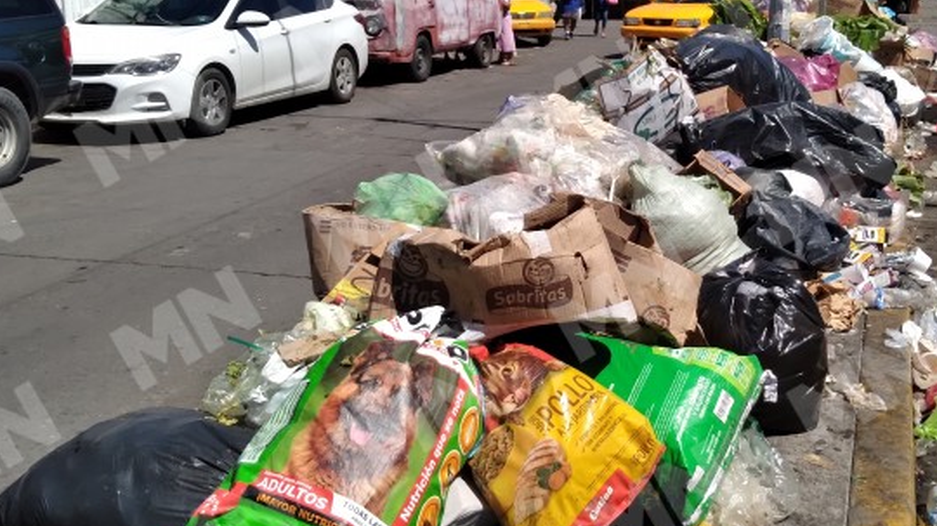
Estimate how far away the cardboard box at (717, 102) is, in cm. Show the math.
Edges: (696, 108), (740, 96)
Real size ≈ 31.8 cm
Apparent size = √((740 - 696)² + (108 - 96)²) = 46 px
Focal length ≈ 1130 px
Distance from the camera = focal length × real size / apparent size = 1130 × 31.8 / 46 = 781.2 cm
